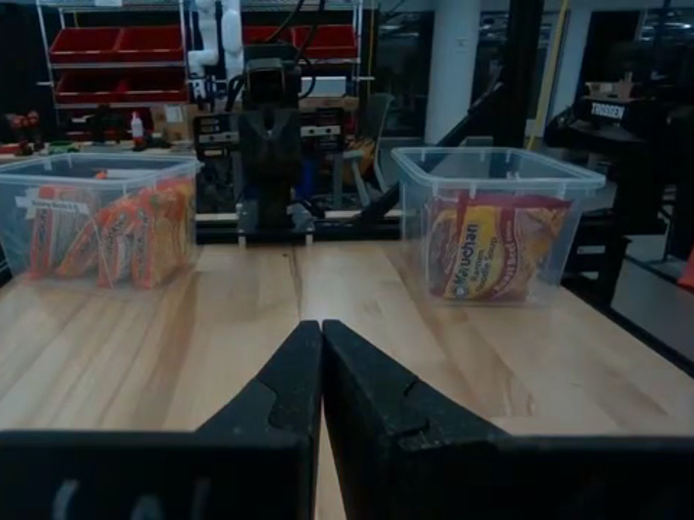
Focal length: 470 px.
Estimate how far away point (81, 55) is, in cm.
405.6
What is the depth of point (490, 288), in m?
0.530
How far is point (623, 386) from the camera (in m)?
0.393
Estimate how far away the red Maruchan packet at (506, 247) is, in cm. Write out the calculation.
Actual size: about 13.1 cm
Edges: (427, 245), (550, 249)
Size in pixels = sqrt((550 - 427)^2 + (249 - 245)^2) = 123 px
Distance from the camera = focal length * actual size / size in pixels = 470 * 13.1 / 123 = 50.1 cm
